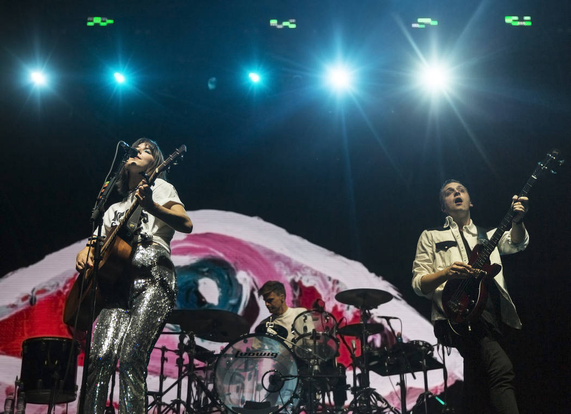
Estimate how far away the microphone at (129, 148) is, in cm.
305.3
